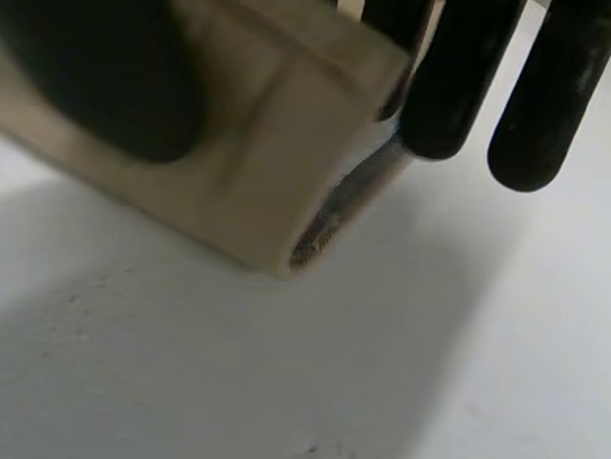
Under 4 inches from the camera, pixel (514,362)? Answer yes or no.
No.
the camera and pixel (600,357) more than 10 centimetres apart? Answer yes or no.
Yes.
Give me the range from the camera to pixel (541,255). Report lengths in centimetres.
19.6 centimetres.
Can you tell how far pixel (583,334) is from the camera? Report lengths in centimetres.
17.4 centimetres.
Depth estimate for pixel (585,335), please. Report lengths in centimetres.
17.3 centimetres.
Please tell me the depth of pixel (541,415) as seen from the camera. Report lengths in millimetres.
142 millimetres.
